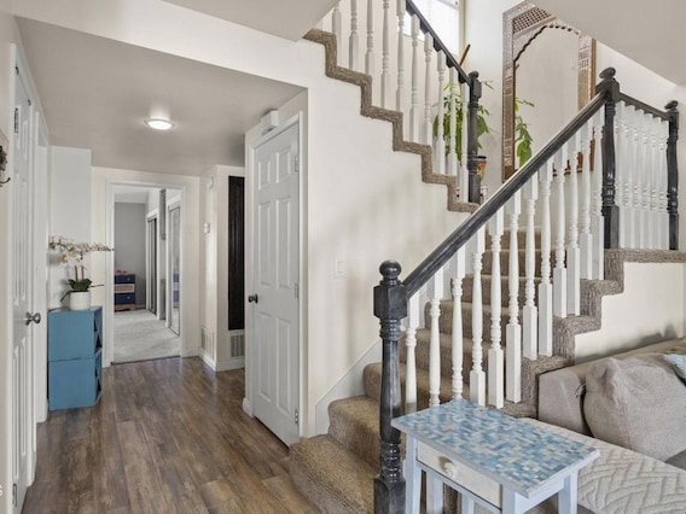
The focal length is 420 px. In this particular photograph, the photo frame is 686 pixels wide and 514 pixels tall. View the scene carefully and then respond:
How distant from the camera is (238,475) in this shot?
2343 millimetres

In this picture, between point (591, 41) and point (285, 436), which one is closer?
point (285, 436)

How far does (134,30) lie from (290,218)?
1.28 metres

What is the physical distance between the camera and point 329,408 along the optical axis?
250 cm

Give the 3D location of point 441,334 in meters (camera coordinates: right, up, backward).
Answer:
(0.61, -0.48, -2.60)

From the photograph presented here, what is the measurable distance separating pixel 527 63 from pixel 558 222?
2536 millimetres

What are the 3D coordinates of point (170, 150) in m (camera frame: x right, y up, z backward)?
(-1.63, 1.01, -3.92)

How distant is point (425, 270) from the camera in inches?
66.6

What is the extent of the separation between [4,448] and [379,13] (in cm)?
435

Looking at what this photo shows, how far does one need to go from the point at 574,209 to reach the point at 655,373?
0.83 m

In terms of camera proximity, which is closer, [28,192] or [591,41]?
[28,192]

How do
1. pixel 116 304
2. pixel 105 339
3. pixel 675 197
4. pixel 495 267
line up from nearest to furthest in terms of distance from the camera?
pixel 495 267 < pixel 675 197 < pixel 105 339 < pixel 116 304

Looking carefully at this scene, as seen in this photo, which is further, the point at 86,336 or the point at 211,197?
the point at 211,197

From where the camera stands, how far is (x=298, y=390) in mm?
2572

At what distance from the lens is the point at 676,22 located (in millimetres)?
2101

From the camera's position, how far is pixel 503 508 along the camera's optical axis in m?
1.18

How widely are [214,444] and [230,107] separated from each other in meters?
2.25

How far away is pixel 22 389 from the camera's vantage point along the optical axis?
2.13 meters

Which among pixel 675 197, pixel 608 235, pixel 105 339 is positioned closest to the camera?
pixel 608 235

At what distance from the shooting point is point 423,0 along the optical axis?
14.7ft

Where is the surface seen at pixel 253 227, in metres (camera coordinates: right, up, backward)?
(-0.70, 0.23, -3.23)

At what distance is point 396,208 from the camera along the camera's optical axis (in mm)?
2818

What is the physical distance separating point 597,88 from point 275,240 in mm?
2086
